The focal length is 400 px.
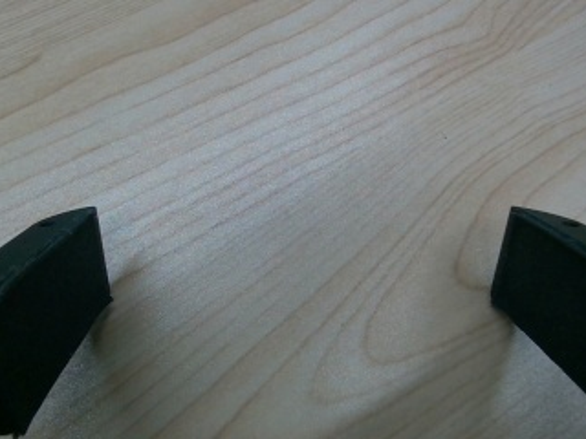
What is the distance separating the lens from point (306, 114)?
0.389ft

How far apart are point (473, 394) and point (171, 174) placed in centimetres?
9.1

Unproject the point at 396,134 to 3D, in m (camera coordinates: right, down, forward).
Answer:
(0.030, -0.025, 0.117)

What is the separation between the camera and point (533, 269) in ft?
0.251

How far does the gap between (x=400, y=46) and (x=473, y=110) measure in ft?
0.105

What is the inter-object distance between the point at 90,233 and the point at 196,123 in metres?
0.053

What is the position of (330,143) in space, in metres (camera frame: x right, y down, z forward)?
(0.011, -0.022, 0.115)

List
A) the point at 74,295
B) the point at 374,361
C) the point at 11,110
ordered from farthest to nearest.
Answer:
the point at 11,110 → the point at 374,361 → the point at 74,295

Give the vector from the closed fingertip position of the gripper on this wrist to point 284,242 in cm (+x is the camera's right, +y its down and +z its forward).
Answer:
(-0.5, 0.4, -1.0)

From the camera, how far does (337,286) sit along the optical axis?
0.098 m

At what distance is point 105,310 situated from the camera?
92 millimetres

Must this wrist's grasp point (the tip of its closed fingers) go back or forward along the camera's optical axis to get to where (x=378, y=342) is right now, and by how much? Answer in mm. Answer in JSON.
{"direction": "back", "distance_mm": 19}

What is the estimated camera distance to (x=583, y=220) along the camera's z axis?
0.359ft

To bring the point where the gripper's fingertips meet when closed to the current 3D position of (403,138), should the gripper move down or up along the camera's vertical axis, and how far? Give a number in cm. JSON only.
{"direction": "up", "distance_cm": 2.6}

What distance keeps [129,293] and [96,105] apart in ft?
0.197

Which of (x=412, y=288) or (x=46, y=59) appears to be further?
(x=46, y=59)

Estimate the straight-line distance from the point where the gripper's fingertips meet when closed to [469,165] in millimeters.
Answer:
50

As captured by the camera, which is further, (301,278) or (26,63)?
(26,63)

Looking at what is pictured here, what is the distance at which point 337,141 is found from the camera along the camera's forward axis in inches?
4.54

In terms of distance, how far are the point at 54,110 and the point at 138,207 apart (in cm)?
4.4

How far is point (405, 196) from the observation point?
0.109 meters

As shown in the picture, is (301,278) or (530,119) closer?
(301,278)

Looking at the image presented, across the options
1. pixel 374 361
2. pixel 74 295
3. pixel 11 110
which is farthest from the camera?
pixel 11 110

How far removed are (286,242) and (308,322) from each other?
0.021m

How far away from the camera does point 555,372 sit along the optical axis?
0.305ft

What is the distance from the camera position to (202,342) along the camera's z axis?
9.0 cm

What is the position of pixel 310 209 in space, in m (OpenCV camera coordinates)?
(0.004, -0.003, 0.106)
